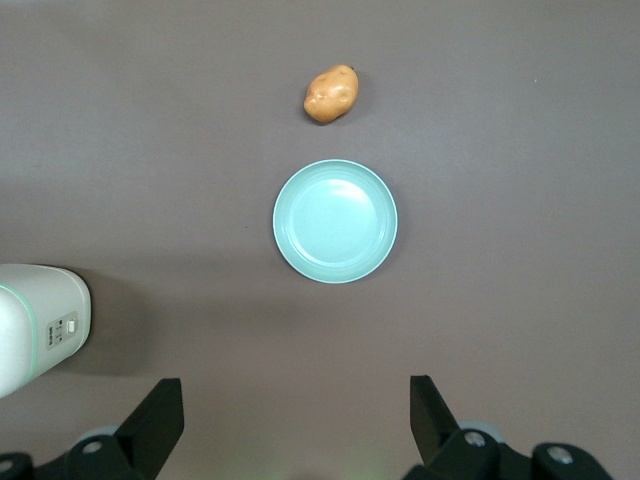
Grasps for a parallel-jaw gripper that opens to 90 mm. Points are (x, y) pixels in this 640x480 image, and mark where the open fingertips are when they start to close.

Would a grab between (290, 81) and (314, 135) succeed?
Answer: No

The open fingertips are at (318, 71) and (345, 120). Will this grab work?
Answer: Yes

